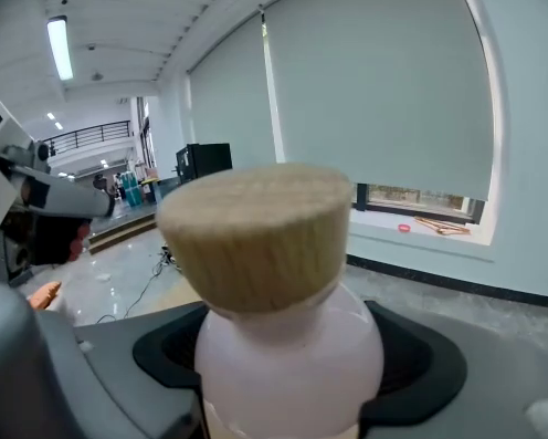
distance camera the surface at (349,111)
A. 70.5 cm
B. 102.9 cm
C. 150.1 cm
B
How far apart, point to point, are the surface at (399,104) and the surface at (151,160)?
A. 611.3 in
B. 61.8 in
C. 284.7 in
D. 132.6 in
C
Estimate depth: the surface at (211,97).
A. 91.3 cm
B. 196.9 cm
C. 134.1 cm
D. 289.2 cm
B
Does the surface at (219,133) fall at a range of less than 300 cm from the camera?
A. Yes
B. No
A
